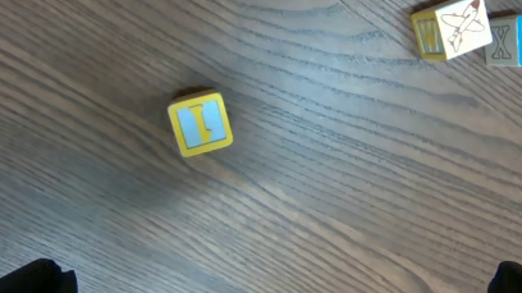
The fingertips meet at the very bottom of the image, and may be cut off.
| the yellow-faced cube @ (197,115) side relative to gripper (left/right) | left |
| remaining stroke from the gripper tips to the yellow-faced cube @ (197,115) | 135mm |
